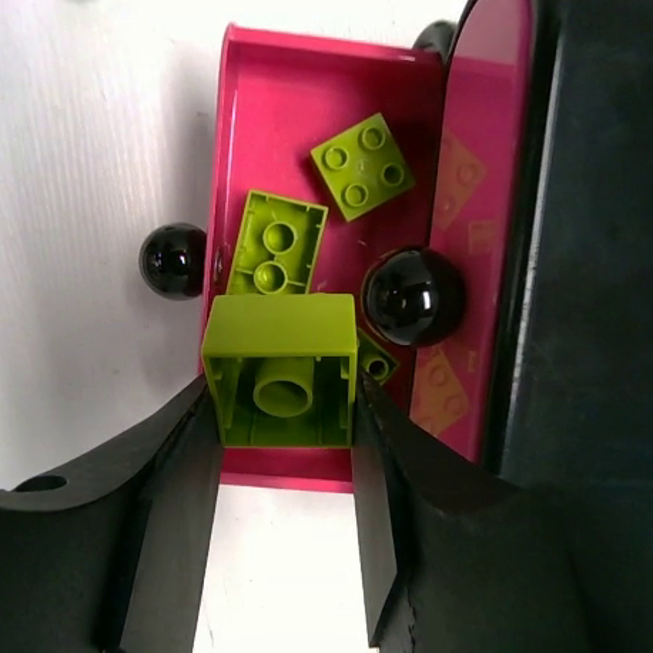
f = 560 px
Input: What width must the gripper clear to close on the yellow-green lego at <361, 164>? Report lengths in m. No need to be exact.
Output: 0.03 meters
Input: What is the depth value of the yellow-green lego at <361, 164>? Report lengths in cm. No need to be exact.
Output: 22 centimeters, roughly.
